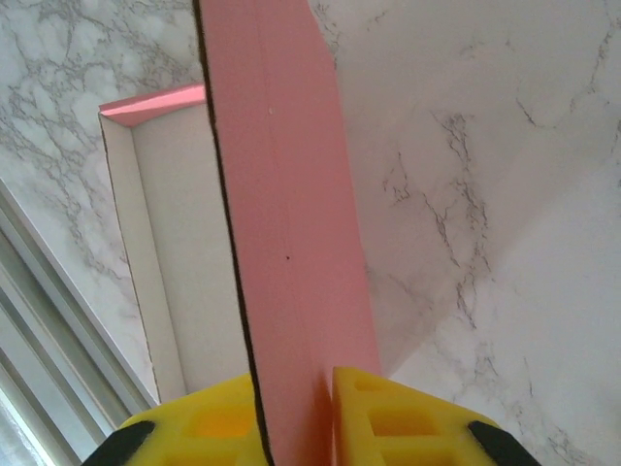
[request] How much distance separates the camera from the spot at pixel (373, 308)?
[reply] about 234 mm
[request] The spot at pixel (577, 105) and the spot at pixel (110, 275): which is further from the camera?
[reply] the spot at pixel (110, 275)
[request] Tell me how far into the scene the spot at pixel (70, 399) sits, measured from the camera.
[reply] about 273 mm
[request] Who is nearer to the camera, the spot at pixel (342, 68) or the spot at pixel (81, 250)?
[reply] the spot at pixel (342, 68)
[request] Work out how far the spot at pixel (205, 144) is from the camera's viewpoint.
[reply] about 236 mm
